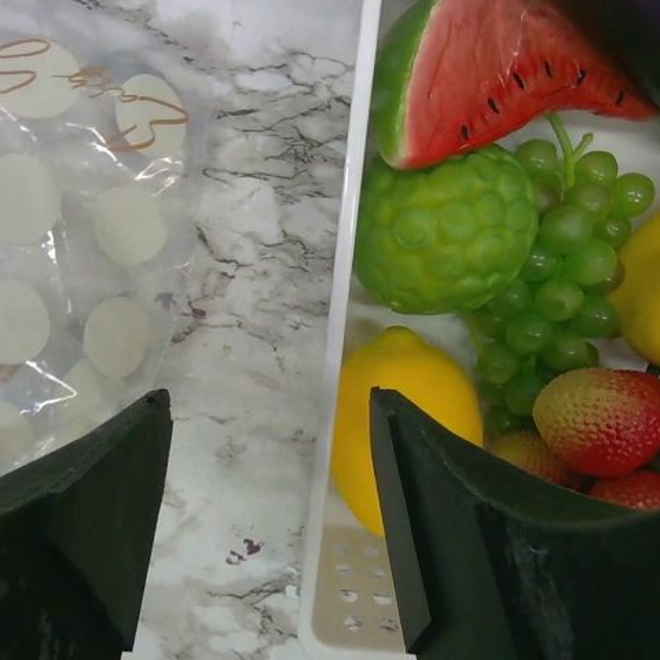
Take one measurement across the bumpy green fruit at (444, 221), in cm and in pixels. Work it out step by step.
Actual size ~ 5.4 cm
Endpoints: (438, 166), (454, 310)
Apparent size = sqrt((454 - 438)**2 + (310 - 166)**2) = 145 px
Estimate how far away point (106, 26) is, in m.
0.24
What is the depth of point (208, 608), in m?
0.29
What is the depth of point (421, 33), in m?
0.17
